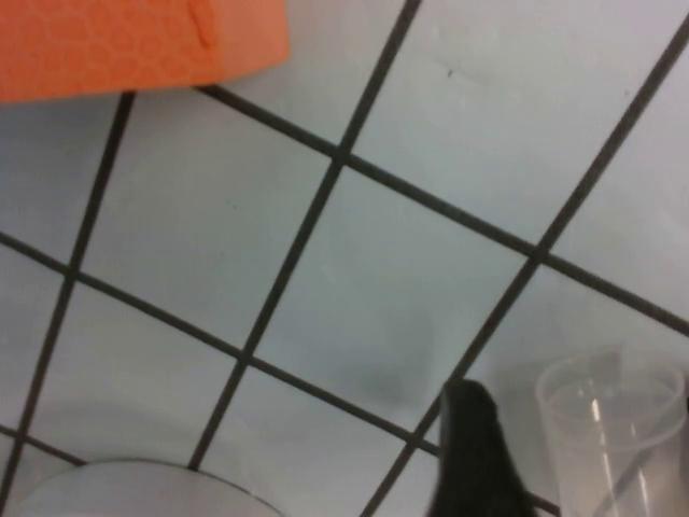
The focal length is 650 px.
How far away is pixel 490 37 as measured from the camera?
107 mm

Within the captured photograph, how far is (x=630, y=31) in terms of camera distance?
0.341 feet

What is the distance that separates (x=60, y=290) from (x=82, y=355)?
0.050ft

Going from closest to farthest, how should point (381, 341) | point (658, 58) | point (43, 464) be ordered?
point (658, 58) < point (381, 341) < point (43, 464)

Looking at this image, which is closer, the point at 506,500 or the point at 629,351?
the point at 506,500

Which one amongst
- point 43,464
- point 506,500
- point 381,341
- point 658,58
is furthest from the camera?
point 43,464

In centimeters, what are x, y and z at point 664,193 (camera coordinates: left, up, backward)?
(-5.3, 1.2, -11.0)

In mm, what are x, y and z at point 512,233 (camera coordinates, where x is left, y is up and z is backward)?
(-29, 6, -116)

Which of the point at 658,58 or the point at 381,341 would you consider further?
the point at 381,341

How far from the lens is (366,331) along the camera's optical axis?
127 mm

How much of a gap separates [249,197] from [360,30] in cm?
3.6

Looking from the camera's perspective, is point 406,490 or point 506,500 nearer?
point 506,500

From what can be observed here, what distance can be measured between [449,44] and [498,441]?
2.49 inches

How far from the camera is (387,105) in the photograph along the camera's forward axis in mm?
113

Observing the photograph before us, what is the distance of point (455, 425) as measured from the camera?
3.73 inches

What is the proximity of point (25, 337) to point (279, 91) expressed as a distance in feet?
0.261

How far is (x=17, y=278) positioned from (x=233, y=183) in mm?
54

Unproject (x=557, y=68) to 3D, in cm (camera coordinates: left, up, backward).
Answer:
(-3.4, 3.2, -10.7)

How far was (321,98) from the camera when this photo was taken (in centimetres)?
11.5

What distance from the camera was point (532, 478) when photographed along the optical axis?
13.2 cm

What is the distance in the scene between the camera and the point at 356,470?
139 mm

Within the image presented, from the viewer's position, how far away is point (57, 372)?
0.145m
